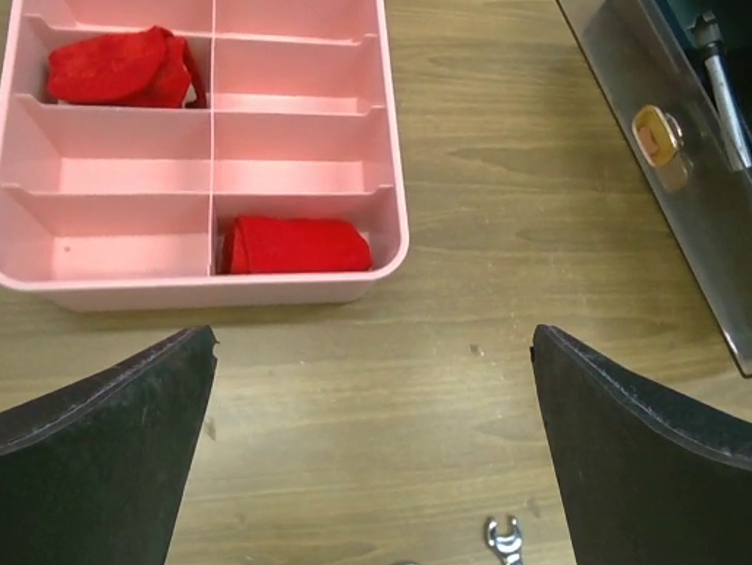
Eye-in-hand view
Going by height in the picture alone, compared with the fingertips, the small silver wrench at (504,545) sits lower.
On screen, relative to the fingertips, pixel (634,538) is lower.
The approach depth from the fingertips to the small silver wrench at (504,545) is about 0.021 m.
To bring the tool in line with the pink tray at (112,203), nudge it left.
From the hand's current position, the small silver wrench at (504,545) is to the right.
